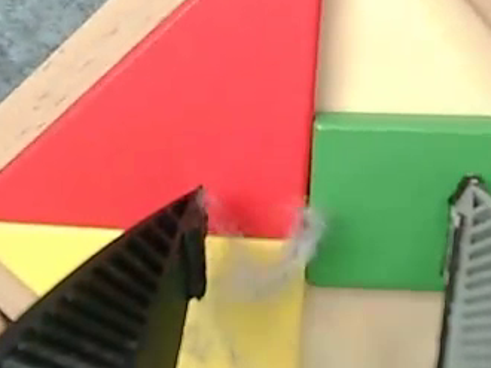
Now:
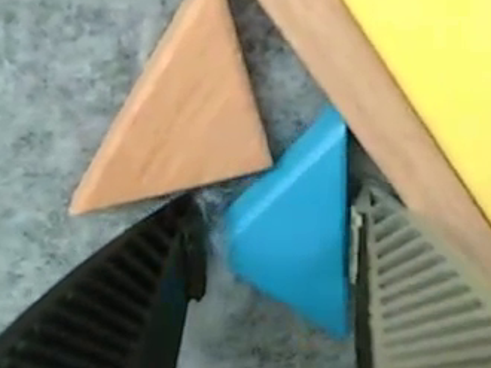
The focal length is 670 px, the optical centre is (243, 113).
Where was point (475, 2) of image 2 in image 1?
hidden
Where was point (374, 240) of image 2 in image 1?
on the gripper
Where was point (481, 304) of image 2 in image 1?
on the gripper
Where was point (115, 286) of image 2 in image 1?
on the gripper
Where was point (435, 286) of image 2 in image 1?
on the gripper
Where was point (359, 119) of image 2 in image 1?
out of view
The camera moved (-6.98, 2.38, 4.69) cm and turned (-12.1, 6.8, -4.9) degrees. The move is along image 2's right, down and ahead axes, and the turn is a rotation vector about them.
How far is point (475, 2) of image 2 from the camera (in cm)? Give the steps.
Same point in image 1: hidden, so can't triangulate
Depth ≈ 9.2 cm
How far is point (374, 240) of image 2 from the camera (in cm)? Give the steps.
Same point in image 1: it moves with the camera, so can't triangulate
Depth ≈ 10.7 cm
